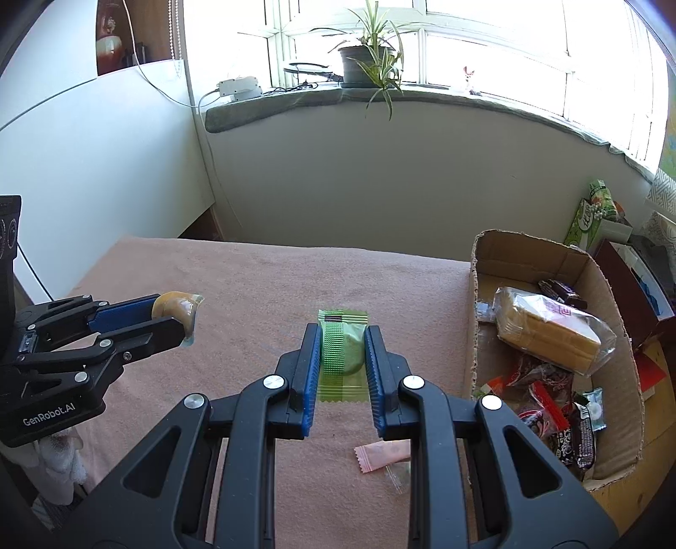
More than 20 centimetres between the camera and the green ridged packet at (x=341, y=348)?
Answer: no
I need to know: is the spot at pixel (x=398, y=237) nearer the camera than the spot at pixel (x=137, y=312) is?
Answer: no
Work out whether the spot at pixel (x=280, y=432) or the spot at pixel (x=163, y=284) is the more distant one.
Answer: the spot at pixel (x=163, y=284)
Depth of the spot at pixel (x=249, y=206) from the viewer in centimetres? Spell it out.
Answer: seventy-eight centimetres
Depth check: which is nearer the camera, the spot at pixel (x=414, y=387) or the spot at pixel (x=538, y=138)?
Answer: the spot at pixel (x=414, y=387)
